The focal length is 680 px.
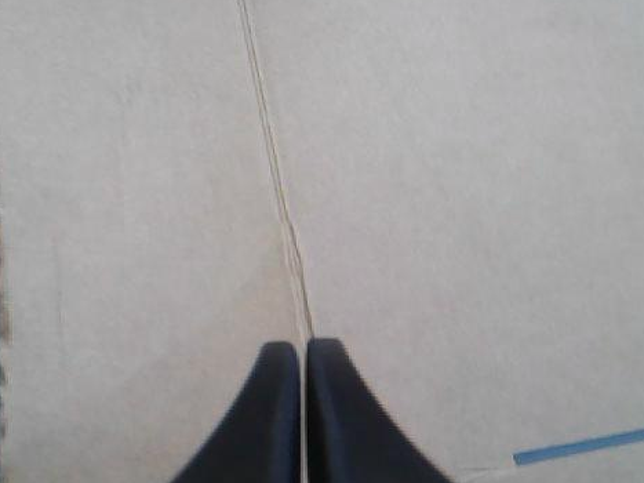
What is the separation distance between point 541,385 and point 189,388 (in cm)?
12.1

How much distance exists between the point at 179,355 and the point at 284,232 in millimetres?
58

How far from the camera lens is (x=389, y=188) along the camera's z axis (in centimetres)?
26.5

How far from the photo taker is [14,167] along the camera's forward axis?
0.26 metres

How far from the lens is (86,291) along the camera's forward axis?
0.785 feet

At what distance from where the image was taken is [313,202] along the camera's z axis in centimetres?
25.9

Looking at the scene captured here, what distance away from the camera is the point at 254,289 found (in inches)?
9.58

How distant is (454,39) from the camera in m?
0.29

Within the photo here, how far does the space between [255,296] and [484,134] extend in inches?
4.50

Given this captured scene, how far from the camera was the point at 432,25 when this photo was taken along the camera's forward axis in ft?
0.96

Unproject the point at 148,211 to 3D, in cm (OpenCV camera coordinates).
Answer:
(-6.5, -1.1, 25.3)

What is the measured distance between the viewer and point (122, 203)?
25.4 centimetres

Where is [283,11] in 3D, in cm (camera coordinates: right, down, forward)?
(-1.7, -9.9, 28.9)

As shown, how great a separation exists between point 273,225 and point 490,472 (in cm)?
11.2

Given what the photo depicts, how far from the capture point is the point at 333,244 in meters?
0.25

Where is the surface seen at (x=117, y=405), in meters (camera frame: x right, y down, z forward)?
(-0.067, 0.054, 0.226)

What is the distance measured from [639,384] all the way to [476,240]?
0.242 ft

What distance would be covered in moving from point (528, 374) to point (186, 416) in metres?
0.12
